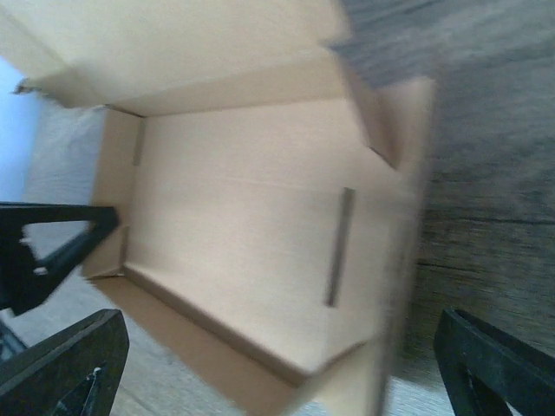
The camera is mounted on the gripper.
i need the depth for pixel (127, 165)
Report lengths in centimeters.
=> 27.9 cm
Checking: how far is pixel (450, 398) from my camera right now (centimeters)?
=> 9.0 cm
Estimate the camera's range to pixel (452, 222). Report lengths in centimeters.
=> 13.9 cm
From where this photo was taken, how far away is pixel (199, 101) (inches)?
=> 8.7 in
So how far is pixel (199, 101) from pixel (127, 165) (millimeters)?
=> 100 mm
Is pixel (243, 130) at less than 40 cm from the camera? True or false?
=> True
